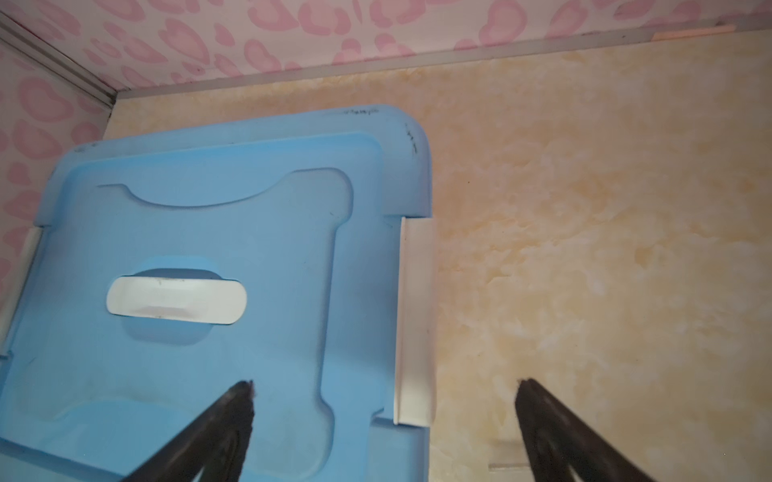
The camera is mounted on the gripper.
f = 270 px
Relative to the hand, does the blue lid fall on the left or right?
left

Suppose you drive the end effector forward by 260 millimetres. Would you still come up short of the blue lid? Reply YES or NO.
NO

